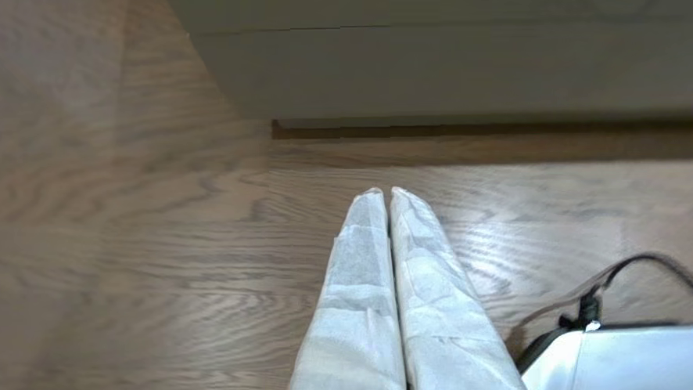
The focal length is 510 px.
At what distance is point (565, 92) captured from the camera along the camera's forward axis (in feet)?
2.568

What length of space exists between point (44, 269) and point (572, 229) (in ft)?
3.133

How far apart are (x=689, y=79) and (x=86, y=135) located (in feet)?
3.374

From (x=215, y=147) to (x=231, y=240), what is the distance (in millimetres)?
183

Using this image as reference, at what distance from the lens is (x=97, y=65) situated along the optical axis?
3.417 feet

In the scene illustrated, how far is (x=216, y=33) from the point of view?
2.071 feet

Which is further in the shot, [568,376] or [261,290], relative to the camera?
[261,290]

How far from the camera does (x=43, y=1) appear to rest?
1.093 metres

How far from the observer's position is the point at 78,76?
1.037 meters

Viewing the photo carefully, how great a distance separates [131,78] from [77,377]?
57.5cm

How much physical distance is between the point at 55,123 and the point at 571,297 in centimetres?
101.7

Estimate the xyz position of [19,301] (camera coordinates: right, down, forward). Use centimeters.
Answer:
(-59.9, 19.6, 91.0)

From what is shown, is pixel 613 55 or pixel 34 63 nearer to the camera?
pixel 613 55

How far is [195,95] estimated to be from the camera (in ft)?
3.309

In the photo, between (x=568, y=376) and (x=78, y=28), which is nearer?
(x=568, y=376)

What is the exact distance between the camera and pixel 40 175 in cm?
97.9

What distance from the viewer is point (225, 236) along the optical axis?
0.923 metres

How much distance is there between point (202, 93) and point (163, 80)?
0.086 meters

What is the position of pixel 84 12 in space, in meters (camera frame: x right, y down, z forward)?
(-0.544, -0.377, 1.080)

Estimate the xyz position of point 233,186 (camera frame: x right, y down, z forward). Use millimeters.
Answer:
(-210, -13, 950)

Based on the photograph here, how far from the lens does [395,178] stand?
934 millimetres
